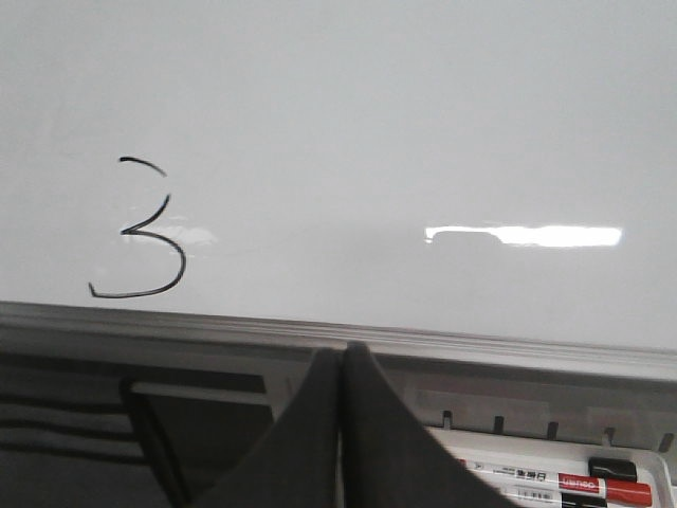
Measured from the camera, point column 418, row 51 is 32.3 centimeters away.
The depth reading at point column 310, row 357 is 35.1 centimeters.
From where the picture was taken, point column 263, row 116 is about 34.9 centimeters away.
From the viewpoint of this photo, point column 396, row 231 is 33.1 centimeters away.
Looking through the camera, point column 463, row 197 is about 32.1 centimeters away.
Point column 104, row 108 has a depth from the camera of 37.9 centimeters.
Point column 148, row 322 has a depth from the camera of 37.3 centimeters.
